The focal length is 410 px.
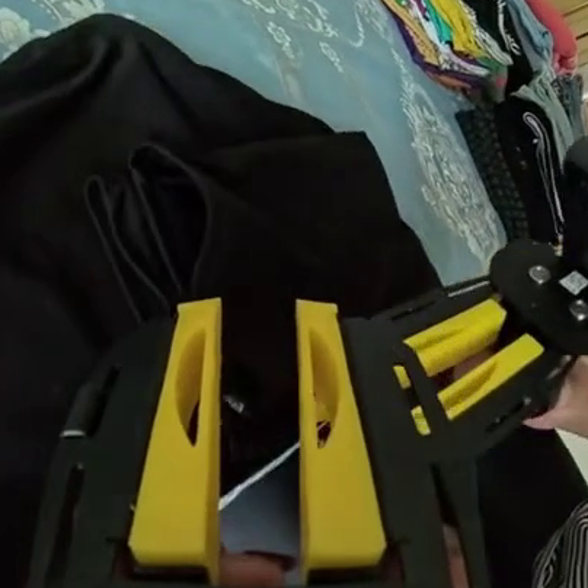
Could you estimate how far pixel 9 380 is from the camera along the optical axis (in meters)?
0.149

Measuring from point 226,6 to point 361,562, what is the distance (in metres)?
0.484

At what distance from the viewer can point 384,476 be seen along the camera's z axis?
7.2cm

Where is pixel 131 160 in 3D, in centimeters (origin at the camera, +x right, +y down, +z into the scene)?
(-9.5, -8.1, 22.5)

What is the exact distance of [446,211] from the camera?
65.0cm

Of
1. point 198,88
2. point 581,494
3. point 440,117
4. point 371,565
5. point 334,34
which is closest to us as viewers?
point 371,565

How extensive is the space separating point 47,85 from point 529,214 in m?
1.030

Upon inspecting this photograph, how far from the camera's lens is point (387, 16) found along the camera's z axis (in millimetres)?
851

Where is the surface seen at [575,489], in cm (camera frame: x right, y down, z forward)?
(35.4, 23.2, 40.2)

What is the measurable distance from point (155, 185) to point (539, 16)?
4.674 feet

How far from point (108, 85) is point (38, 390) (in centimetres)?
19.5

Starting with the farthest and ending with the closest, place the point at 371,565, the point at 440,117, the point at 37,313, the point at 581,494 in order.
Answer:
the point at 440,117
the point at 581,494
the point at 37,313
the point at 371,565

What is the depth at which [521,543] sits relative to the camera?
0.358m

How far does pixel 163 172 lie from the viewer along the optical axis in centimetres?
23.7

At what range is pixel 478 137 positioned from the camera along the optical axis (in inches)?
36.74

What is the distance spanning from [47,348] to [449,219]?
63.0 cm

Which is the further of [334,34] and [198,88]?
[334,34]

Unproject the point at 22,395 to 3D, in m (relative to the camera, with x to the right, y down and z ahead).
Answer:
(-0.119, 0.043, 0.151)

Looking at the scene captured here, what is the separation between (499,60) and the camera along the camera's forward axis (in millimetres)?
879

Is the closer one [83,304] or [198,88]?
[83,304]

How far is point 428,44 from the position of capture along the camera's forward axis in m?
0.832

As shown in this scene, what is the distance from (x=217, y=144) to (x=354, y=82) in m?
0.359
